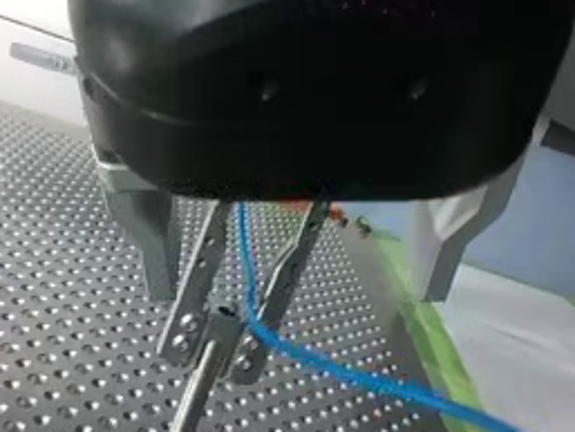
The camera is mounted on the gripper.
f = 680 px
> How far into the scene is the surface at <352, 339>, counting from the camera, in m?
0.522
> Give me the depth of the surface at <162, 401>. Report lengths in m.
0.355
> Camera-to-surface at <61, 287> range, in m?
0.431
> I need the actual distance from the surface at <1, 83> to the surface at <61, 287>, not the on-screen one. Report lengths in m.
0.893
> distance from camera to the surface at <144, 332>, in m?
0.416
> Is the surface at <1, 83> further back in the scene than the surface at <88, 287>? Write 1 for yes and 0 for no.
1
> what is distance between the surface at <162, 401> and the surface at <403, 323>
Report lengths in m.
0.290
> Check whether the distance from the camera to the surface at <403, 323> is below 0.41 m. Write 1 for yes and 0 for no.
0
